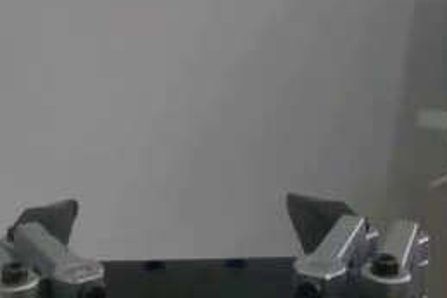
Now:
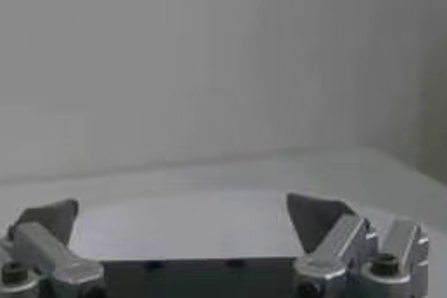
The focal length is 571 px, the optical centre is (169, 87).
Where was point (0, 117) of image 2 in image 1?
out of view
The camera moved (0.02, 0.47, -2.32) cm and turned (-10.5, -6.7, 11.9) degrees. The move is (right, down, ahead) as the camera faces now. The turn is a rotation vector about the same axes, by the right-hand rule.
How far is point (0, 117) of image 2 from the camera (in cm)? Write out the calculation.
In image 1: out of view, so can't triangulate
Estimated depth ≈ 58.9 cm
